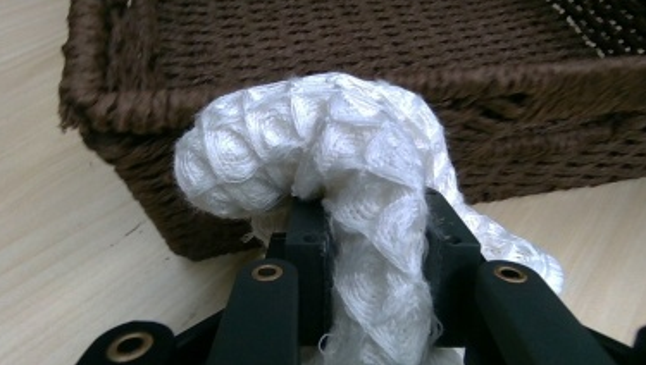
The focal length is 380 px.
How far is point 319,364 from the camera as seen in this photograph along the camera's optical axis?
0.255ft

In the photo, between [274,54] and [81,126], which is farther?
[274,54]

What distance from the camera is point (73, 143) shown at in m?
0.23

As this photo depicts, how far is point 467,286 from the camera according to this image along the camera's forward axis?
76 mm

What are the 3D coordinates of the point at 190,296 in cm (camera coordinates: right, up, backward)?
(-6.8, -5.9, -19.1)

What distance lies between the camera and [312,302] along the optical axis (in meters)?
0.08

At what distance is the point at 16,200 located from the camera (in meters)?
0.21

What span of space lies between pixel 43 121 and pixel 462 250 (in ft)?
0.87

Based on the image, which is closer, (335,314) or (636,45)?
(335,314)

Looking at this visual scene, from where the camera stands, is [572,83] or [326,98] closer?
[326,98]

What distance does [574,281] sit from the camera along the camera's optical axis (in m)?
0.22

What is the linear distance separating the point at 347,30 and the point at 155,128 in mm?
251

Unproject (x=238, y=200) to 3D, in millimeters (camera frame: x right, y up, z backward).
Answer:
(-20, -4, -88)

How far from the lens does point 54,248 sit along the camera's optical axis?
197 mm

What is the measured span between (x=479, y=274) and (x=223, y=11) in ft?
1.00

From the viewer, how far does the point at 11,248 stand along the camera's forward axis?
0.20m

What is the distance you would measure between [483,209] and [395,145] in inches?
7.41
